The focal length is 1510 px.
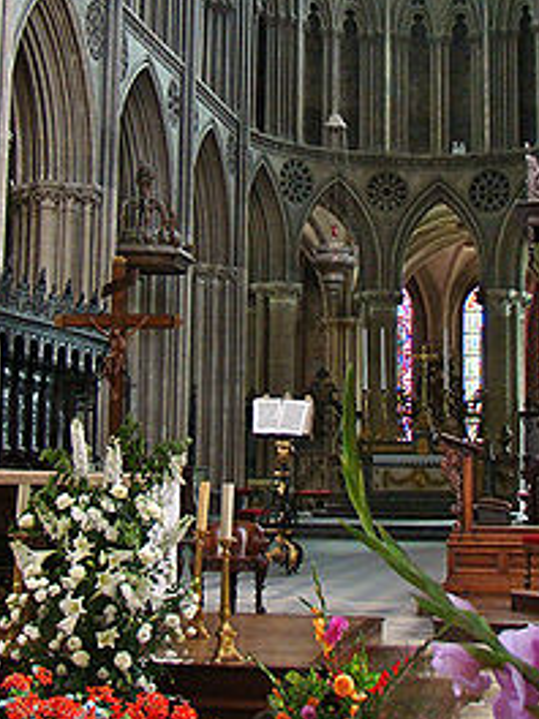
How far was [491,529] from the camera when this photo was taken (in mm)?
12308

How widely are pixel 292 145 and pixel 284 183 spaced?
0.82 m

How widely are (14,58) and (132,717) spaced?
55.8 ft

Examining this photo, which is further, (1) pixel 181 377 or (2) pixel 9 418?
(1) pixel 181 377

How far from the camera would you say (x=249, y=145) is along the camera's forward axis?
29.2 meters

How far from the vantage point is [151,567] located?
4.93 m

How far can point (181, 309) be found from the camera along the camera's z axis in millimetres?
25067

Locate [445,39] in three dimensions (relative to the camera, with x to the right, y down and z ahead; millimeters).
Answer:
(3790, -6885, 31980)

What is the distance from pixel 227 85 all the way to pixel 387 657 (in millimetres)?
22268

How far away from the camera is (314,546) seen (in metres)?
24.2

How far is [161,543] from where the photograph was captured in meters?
5.02

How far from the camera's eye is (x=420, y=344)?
141 ft

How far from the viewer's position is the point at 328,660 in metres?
5.38

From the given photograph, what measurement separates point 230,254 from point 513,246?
670 cm

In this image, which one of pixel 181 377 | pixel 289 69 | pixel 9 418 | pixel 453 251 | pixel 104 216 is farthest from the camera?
pixel 453 251

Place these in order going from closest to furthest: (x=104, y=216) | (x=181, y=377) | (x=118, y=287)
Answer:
(x=118, y=287)
(x=104, y=216)
(x=181, y=377)

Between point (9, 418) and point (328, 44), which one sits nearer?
point (9, 418)

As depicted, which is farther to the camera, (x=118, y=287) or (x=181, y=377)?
(x=181, y=377)

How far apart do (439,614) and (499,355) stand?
30.4 m

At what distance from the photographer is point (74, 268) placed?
64.7 feet

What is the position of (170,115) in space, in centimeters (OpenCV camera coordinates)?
(-165, -402, 2467)

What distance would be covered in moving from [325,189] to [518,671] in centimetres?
3039

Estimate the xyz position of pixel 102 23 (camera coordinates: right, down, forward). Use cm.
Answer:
(-237, -474, 2096)
